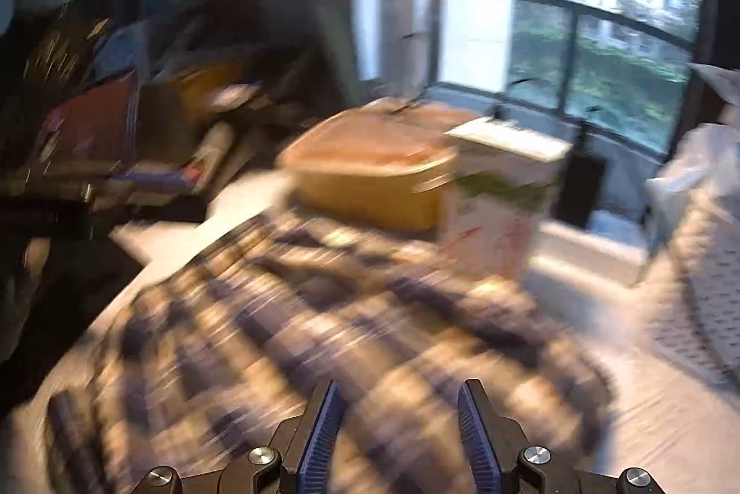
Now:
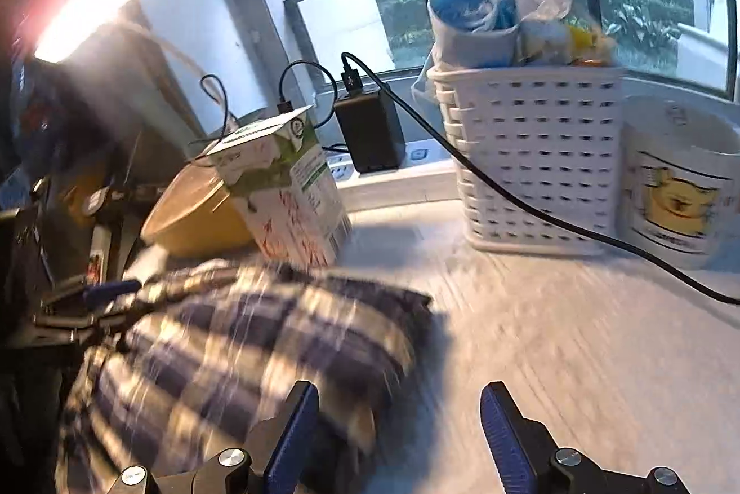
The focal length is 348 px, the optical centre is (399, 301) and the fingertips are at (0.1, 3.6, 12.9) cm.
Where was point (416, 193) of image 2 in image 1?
[594, 264]
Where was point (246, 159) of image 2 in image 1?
[496, 164]
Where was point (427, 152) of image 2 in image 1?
[610, 227]
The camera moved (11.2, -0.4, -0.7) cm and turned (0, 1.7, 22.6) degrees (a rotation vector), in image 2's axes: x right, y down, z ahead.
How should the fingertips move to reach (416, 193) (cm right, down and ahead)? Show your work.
Match in image 1: (594, 264)
Lens distortion: too large to triangulate
Depth by eye ≈ 26.1 cm
Right of the camera ≈ 1.3 cm
Down from the camera ≈ -8.4 cm
From the fingertips = (right, down, depth) - fingertips = (1.3, -8.4, 26.1) - (0.1, 3.6, 12.9) = (1.2, -12.0, 13.2) cm
Between the fingers? no
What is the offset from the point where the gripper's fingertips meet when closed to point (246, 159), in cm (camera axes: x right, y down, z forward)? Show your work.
Match in image 1: (496, 164)
Lens distortion: too large to triangulate
Depth by eye ≈ 18.8 cm
Right of the camera ≈ -9.6 cm
Down from the camera ≈ -8.8 cm
From the fingertips = (right, down, depth) - fingertips = (-9.6, -8.8, 18.8) - (0.1, 3.6, 12.9) = (-9.7, -12.4, 5.9) cm
Between the fingers? no
